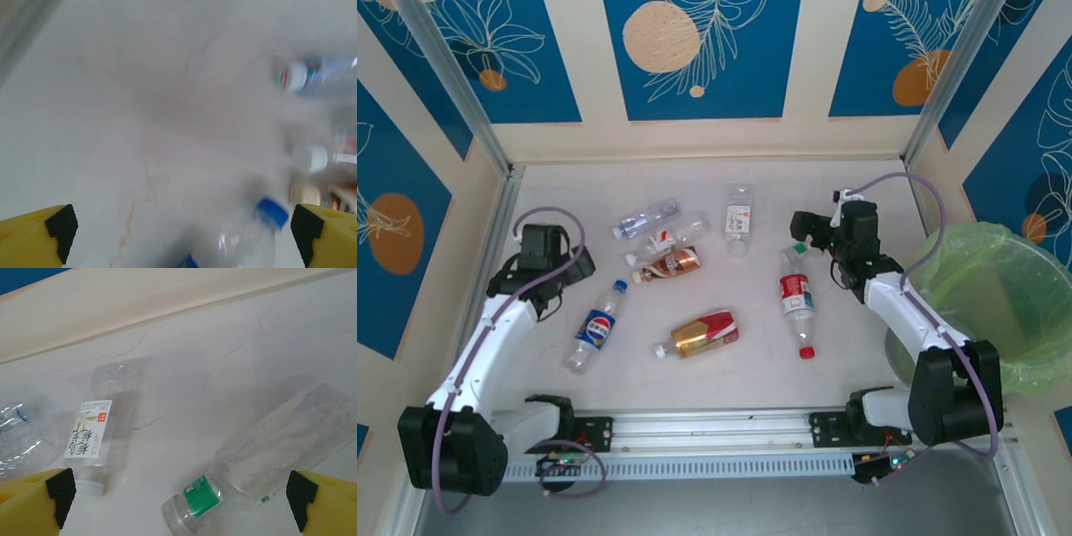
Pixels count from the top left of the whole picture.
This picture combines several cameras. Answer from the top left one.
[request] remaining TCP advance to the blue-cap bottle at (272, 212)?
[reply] It's 0.091m.
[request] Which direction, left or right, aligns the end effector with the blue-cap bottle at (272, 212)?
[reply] Right, that's it.
